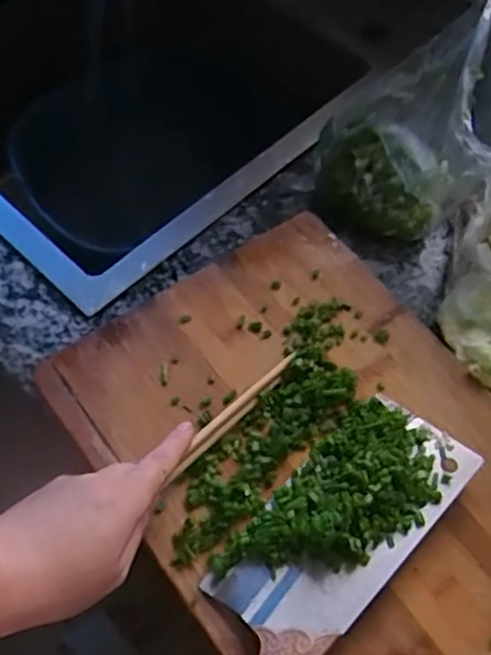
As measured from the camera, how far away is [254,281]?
53.3cm

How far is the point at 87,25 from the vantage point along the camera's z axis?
703 mm

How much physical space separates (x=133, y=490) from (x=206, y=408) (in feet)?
0.356

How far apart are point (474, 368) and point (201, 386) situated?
19.7 centimetres

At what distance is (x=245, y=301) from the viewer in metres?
0.524

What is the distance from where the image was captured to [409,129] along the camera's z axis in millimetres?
553

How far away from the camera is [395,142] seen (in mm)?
560

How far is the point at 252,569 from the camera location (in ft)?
1.373

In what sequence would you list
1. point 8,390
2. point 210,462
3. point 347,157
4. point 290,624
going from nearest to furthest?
1. point 290,624
2. point 210,462
3. point 347,157
4. point 8,390

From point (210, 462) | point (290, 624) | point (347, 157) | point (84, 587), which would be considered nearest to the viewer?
point (84, 587)

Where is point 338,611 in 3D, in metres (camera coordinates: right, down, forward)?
(0.055, 0.168, 0.396)

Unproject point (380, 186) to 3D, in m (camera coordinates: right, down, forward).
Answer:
(0.110, -0.114, 0.570)

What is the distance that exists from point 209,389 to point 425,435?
0.152 m

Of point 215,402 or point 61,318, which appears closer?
point 215,402

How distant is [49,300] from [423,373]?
0.959 ft

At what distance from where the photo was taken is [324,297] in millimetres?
525

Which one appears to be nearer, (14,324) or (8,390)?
(14,324)

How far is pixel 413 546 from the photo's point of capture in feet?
1.375

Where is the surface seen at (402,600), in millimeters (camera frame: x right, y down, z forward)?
(96, 168, 412)

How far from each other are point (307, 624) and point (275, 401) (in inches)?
5.81

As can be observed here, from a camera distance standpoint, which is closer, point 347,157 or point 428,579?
point 428,579

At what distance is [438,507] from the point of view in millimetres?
432

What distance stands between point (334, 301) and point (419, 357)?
7.5 centimetres
